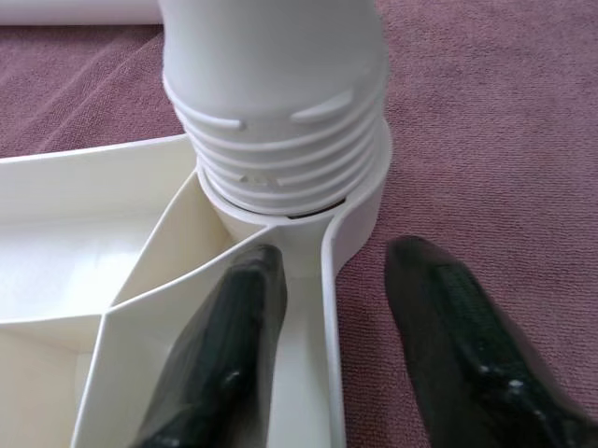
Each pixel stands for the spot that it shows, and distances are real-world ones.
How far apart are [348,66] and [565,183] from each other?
10.4cm

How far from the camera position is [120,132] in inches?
7.55

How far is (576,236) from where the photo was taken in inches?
5.02

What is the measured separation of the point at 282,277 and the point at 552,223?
0.10m

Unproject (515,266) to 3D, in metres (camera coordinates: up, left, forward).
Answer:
(-0.014, -0.071, 0.126)

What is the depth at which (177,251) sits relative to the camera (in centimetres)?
12.8

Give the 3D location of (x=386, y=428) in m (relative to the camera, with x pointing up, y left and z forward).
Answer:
(-0.057, -0.023, 0.105)

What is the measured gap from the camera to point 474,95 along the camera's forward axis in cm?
16.6

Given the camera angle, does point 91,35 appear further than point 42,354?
Yes

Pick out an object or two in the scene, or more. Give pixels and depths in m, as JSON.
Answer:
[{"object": "corner socket", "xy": [363, 201], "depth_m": 0.109}]

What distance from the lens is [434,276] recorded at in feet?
0.23

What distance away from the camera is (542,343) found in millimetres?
114

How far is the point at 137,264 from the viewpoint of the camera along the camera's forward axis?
0.11 meters

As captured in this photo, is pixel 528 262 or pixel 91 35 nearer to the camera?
pixel 528 262

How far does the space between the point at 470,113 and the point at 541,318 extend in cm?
8.8

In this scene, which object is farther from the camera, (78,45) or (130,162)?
(78,45)

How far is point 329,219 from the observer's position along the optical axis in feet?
0.34

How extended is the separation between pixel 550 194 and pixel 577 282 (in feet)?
0.11
